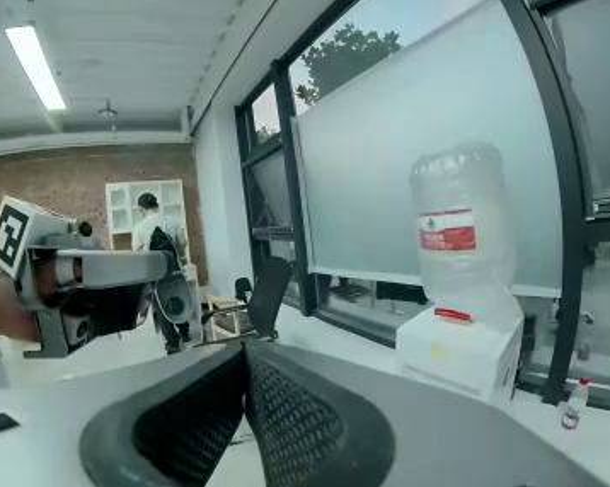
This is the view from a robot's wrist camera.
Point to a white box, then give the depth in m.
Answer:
(x=464, y=351), 0.60 metres
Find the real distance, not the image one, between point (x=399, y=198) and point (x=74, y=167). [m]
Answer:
3.68 metres
